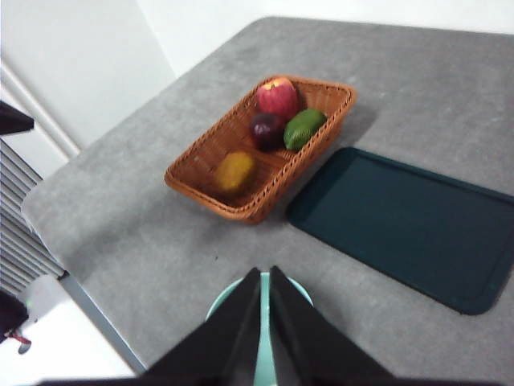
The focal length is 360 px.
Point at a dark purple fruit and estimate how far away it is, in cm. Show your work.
Position in the image: (267, 126)
Edges: (265, 151), (268, 113)
Size in pixels = sqrt((268 - 265)^2 + (151 - 113)^2) = 38 px
Actual size ≈ 6.0 cm
Depth = focal length * actual size / size in pixels = 360 * 6.0 / 38 = 56.8 cm
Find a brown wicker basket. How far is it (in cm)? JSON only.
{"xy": [189, 174], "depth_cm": 59.2}
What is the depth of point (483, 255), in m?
0.398
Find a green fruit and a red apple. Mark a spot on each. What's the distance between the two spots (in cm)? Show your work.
Green fruit: at (309, 120), depth ≈ 55.1 cm
Red apple: at (277, 98), depth ≈ 59.9 cm
Gap in the image plane ≈ 6.5 cm
Depth gap = 59.9 - 55.1 = 4.8 cm
Distance = sqrt(gap in the image plane^2 + depth gap^2) = sqrt(6.5^2 + 4.8^2) = 8.1 cm
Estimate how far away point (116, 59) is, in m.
1.400
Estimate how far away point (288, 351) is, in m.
0.086
